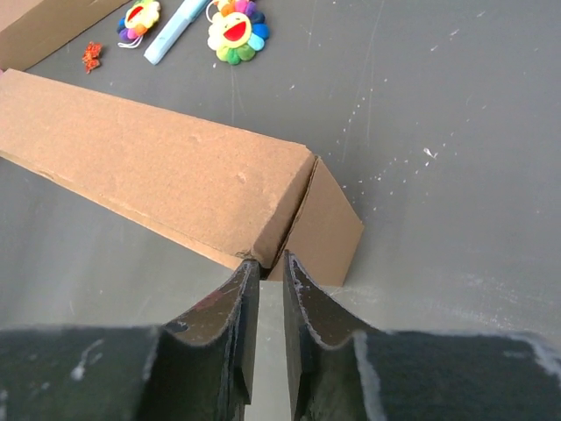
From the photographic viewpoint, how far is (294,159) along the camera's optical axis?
164 millimetres

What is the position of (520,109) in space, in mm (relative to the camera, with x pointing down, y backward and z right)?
(-90, -292, 206)

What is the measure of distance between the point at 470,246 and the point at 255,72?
0.290 m

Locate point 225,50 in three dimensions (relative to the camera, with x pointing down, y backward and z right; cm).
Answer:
(-19.2, -40.2, -6.4)

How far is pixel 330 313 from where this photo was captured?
0.279 feet

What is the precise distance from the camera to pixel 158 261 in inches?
15.51

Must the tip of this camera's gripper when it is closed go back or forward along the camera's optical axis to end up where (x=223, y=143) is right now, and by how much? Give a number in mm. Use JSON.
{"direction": "forward", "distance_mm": 30}

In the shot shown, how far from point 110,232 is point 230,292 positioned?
38.5 cm

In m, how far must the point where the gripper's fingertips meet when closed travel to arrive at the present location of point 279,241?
0.016

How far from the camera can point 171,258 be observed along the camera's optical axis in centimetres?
38.8

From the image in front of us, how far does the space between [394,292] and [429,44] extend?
0.240 metres

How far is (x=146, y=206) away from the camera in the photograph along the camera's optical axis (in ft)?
0.567

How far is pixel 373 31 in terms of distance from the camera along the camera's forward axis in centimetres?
35.4

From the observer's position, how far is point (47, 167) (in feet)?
0.679

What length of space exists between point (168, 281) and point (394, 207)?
0.832 ft

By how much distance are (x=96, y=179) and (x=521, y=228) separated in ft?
1.021

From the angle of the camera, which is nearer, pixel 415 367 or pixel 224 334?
pixel 415 367

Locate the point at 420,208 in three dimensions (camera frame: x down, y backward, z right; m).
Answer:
(-0.005, -0.306, 0.125)

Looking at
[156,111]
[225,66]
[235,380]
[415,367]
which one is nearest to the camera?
[415,367]

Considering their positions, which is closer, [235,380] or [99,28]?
[235,380]

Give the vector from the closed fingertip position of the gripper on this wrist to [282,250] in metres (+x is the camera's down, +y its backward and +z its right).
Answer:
(-0.002, -0.017, 0.005)

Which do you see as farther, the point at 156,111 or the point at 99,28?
the point at 99,28

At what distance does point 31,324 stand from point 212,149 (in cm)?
43.6

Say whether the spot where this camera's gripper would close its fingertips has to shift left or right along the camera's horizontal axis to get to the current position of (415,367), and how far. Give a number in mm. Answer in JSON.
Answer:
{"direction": "right", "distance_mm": 16}

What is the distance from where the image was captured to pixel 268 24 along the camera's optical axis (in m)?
0.404

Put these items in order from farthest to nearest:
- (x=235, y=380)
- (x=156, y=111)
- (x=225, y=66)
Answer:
(x=225, y=66)
(x=156, y=111)
(x=235, y=380)

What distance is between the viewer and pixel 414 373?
0.031m
